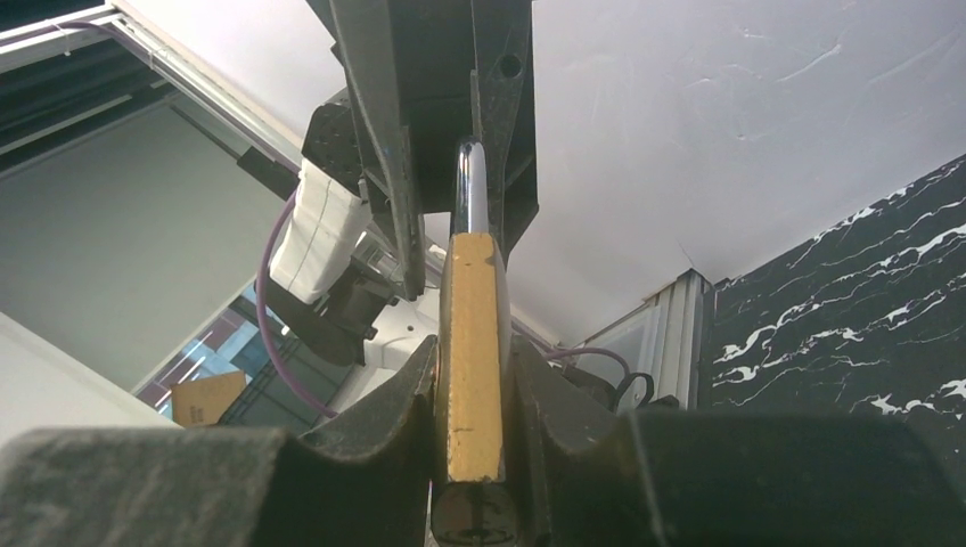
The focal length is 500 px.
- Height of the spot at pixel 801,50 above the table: 15.7 cm
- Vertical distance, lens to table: 34.9 cm
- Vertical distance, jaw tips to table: 31.5 cm
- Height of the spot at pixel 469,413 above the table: 32.5 cm
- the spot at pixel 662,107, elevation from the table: 21.4 cm
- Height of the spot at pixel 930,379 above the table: 0.0 cm
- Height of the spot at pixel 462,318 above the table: 33.3 cm
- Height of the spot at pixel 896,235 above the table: 0.0 cm
